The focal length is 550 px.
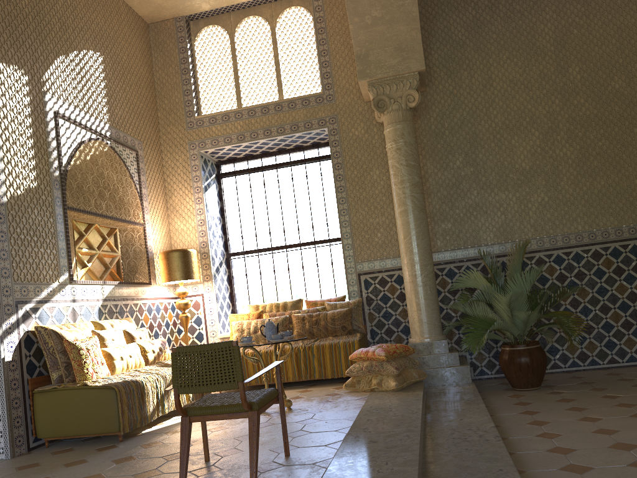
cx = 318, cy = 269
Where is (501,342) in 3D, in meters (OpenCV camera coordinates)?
(3.45, 1.38, 10.41)

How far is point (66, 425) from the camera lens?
6.99 m

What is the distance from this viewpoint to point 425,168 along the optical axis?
35.5 feet

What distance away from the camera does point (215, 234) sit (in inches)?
476

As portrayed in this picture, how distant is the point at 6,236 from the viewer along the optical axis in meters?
7.15

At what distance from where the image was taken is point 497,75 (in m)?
10.6

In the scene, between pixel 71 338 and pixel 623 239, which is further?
pixel 623 239

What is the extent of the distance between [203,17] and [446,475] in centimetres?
1100

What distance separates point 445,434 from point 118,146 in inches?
304

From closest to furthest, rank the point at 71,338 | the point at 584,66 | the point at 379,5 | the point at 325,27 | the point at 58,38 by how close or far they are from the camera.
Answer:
the point at 71,338
the point at 58,38
the point at 379,5
the point at 584,66
the point at 325,27

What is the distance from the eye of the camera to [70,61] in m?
9.07

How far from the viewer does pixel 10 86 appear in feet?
24.9

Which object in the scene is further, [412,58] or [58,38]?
[412,58]

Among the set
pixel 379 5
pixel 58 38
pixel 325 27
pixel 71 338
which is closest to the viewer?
pixel 71 338

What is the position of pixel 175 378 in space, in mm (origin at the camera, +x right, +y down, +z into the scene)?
(-1252, 951, 4809)

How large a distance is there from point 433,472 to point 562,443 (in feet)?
6.13

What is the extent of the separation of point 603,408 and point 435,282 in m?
3.58

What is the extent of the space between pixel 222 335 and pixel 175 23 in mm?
6820

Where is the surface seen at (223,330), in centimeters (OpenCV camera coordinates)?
(-204, 129, 1178)

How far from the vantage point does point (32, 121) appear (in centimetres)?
796

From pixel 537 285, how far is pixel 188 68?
845cm

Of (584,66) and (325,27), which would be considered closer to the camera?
(584,66)

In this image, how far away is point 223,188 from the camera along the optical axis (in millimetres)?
12697
